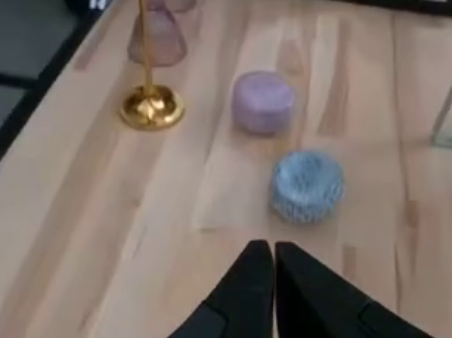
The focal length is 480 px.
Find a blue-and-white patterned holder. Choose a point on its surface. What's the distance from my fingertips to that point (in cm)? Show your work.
Where the fingertips would meet: at (283, 266), depth: about 10.9 cm
Blue-and-white patterned holder: at (309, 174), depth: about 39.4 cm
Ahead = object depth - fingertip depth = 39.4 - 10.9 = 28.5 cm
Right of the fingertips: about 4.9 cm
Down from the fingertips: about -2.6 cm
Total distance = sqrt(ahead^2 + right^2 + down^2) = sqrt(28.5^2 + 4.9^2 + (-2.6)^2) = 29.0 cm
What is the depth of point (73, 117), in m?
0.48
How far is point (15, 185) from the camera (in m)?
0.42
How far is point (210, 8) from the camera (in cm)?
62.8
